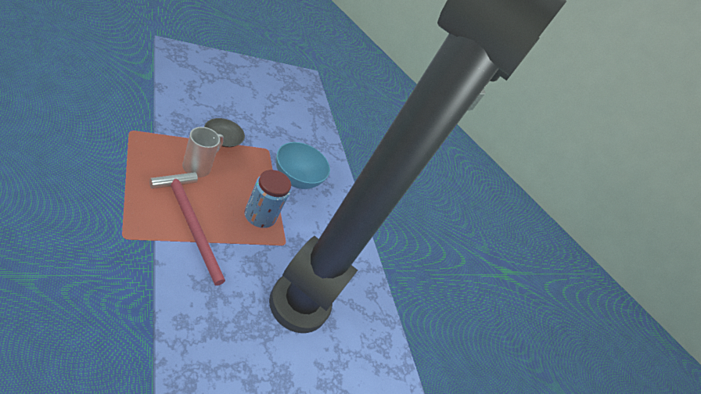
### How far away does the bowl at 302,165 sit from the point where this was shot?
140.5 centimetres.

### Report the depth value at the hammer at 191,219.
110.5 centimetres.

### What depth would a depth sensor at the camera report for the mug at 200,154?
116.7 centimetres.

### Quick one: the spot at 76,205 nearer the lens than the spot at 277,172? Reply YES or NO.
NO.

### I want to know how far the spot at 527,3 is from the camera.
56.7 centimetres.

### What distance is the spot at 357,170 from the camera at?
299.3 centimetres.

